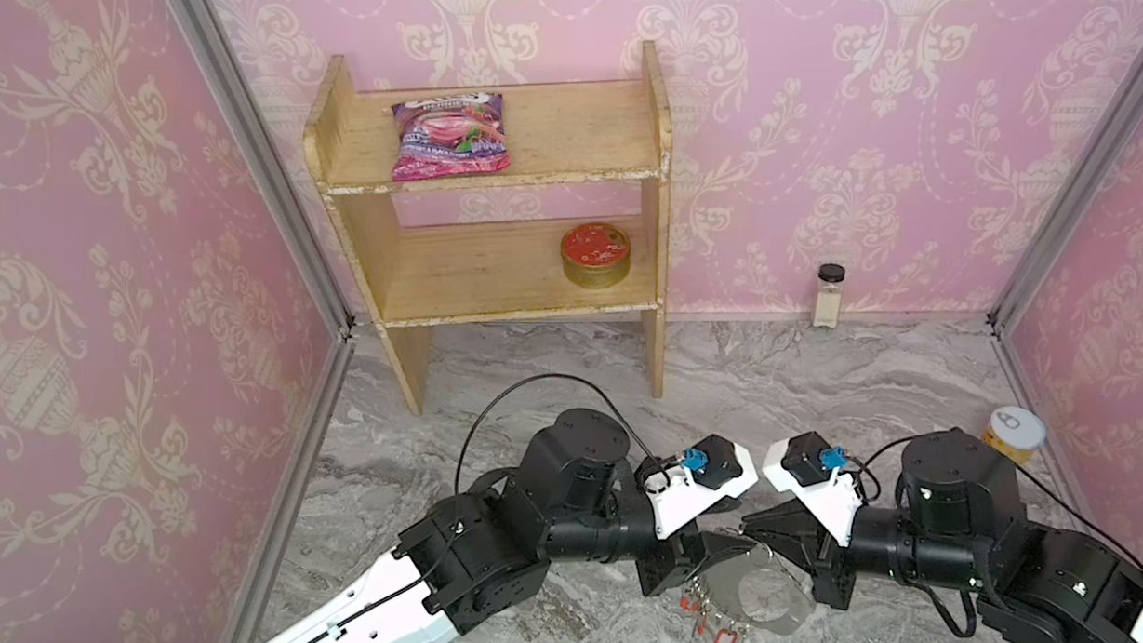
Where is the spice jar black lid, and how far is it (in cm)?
(830, 275), 117.3 cm
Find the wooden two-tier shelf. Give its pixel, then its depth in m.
(417, 279), 0.990 m
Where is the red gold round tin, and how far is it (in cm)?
(594, 257), 96.5 cm
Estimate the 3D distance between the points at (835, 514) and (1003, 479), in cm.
13.8
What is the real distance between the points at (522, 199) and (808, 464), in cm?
73.9
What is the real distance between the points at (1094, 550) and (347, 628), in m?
0.496
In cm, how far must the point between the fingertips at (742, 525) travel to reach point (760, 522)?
2.2
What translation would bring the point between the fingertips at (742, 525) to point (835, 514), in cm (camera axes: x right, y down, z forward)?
6.6, -2.2, -6.2
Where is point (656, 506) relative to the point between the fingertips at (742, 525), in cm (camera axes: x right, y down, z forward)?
-8.0, -2.8, -6.6
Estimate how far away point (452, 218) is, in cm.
112.0
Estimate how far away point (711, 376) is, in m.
1.153
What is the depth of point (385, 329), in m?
0.949
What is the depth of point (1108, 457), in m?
1.002
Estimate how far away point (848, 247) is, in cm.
115.7
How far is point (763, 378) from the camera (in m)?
1.150
